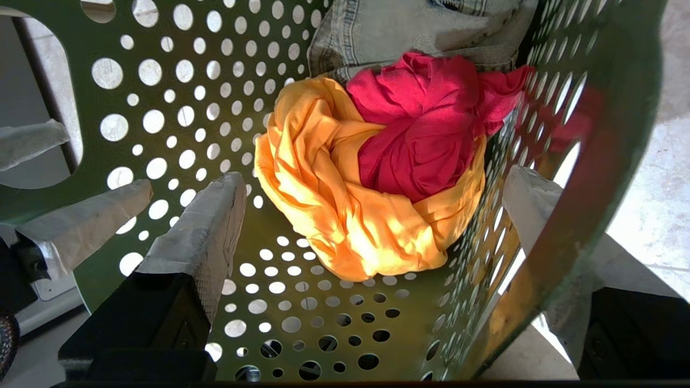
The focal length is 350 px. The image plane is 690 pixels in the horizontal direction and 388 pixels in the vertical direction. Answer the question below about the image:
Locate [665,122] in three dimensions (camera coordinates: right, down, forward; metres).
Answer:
(0.307, -0.068, 0.332)

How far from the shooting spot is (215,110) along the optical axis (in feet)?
1.07

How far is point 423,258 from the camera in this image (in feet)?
1.07

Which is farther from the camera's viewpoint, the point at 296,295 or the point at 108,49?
the point at 296,295

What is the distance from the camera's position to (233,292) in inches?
13.93

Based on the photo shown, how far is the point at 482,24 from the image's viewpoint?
294 mm

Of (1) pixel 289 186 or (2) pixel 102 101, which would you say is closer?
(2) pixel 102 101

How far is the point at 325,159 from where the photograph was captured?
0.33 m

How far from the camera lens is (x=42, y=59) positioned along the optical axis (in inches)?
29.44

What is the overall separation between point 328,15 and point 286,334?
0.34 metres

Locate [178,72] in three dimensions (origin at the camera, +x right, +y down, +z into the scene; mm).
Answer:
(-140, -99, 283)

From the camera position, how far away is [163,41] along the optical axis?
10.41 inches

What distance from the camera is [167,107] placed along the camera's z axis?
0.29 m

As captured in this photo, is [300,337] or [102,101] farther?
[300,337]

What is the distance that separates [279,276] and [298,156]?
5.49 inches

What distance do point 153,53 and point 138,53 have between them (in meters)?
0.01

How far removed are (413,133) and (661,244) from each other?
0.30 metres

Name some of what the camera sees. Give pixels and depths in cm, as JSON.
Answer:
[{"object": "crumpled bright yellow cloth garment", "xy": [335, 215], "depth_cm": 33.3}, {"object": "bunched pink-red garment", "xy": [426, 129], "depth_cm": 29.0}, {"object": "oval cut-out handle", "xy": [43, 107], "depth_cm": 76.7}, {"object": "grey denim-like garment", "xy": [388, 27], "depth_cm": 33.9}]
